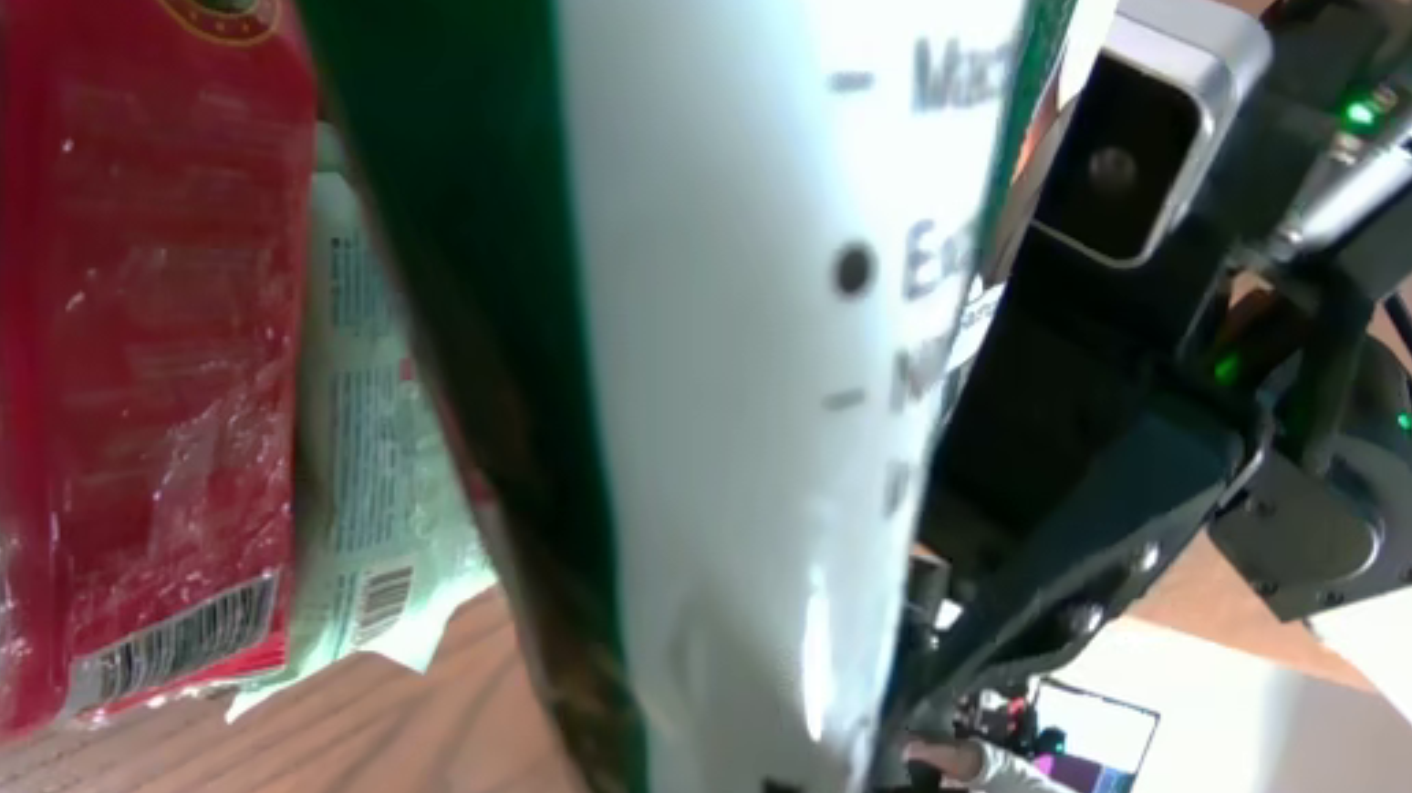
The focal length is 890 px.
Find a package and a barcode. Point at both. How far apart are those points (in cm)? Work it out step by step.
Package: at (395, 561), depth: about 20.1 cm
Barcode: at (220, 627), depth: about 16.2 cm
Offset in the image plane: about 1.8 cm
Depth offset = 20.1 - 16.2 = 3.9 cm
Total distance = sqrt(offset in the image plane^2 + depth offset^2) = sqrt(1.8^2 + 3.9^2) = 4.3 cm
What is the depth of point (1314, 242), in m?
0.219
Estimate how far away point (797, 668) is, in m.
0.056
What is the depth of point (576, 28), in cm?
3.9
